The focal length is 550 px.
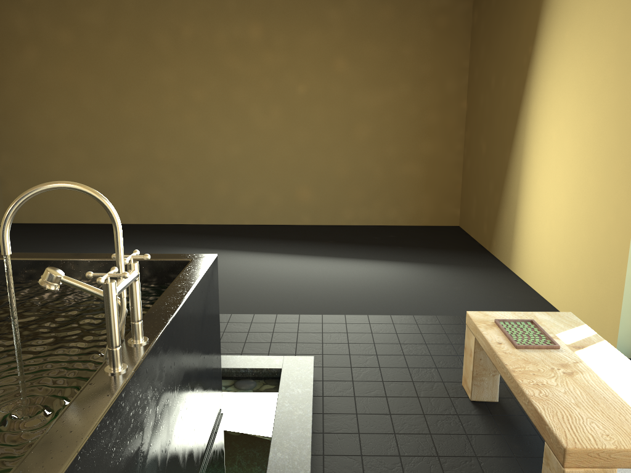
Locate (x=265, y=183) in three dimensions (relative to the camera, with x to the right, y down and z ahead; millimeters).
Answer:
(-590, -527, 6495)

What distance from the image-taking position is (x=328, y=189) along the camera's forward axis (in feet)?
21.3

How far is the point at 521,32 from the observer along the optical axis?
457cm

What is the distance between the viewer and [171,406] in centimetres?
167

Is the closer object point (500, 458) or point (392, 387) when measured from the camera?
point (500, 458)

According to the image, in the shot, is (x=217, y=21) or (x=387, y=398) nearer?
(x=387, y=398)

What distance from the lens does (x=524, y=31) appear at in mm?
4501

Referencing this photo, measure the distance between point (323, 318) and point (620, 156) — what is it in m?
2.02

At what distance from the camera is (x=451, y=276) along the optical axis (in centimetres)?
460

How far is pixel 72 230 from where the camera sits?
246 inches

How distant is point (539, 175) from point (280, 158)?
3124 mm

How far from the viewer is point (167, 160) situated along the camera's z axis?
6.45 metres

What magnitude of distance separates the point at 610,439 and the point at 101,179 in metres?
6.07

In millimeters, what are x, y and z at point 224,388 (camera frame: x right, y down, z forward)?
(-451, 798, 2712)

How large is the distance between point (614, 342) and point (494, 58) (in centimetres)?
315

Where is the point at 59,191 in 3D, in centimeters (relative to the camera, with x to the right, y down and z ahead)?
(-306, -44, 654)

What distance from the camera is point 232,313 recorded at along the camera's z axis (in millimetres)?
3752

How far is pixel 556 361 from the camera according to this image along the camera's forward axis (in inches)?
85.1

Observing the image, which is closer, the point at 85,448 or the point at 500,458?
the point at 85,448

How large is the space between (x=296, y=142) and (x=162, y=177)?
1.64 m

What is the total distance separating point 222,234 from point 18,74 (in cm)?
300

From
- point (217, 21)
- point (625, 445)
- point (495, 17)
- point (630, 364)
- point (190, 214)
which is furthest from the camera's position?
point (190, 214)

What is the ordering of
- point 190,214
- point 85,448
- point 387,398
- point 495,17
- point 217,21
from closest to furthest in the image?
point 85,448
point 387,398
point 495,17
point 217,21
point 190,214
